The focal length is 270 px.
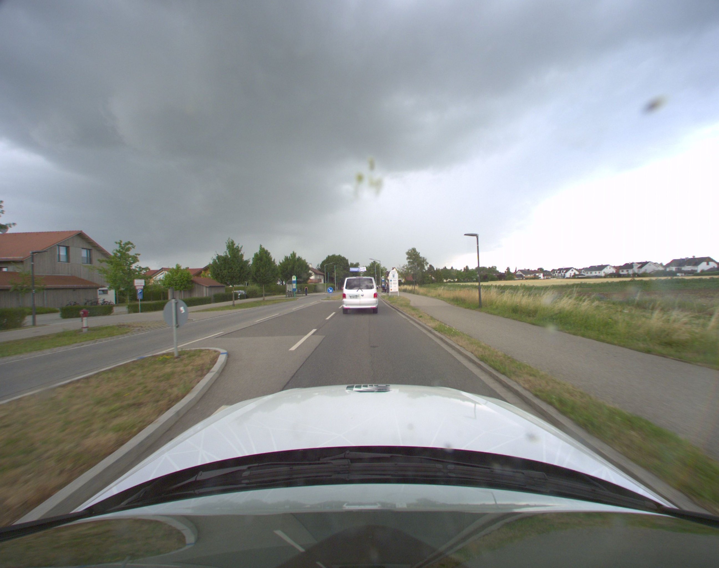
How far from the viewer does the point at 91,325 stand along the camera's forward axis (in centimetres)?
1470

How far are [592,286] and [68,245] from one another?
8028 cm

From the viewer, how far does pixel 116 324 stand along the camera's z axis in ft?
48.5

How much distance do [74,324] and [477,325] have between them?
2112 centimetres

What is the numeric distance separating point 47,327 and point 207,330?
38.8 ft

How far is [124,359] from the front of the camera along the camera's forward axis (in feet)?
19.5

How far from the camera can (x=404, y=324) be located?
10182 millimetres

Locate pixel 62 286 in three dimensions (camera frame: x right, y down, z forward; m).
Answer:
(-33.80, 0.49, 30.08)

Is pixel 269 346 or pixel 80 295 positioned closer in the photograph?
pixel 269 346

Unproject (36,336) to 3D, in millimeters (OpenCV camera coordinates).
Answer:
(-14272, 2327, 11694)

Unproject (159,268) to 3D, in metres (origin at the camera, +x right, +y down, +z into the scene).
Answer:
(-48.27, -3.21, 63.30)

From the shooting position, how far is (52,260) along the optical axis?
1305 inches

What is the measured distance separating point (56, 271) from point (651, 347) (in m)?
52.2

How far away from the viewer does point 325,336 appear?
8.09 meters

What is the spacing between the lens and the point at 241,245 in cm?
2581

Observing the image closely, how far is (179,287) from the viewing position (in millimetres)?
32059

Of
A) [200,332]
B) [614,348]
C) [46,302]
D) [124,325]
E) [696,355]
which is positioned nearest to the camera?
[696,355]

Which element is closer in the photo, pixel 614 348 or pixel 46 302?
pixel 614 348

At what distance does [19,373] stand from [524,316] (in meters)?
14.3

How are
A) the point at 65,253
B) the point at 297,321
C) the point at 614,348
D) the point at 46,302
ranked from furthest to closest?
the point at 65,253 > the point at 46,302 > the point at 297,321 > the point at 614,348

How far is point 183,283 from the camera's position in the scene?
32003 mm

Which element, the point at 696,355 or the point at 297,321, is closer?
the point at 696,355

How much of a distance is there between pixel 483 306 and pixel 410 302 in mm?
6763
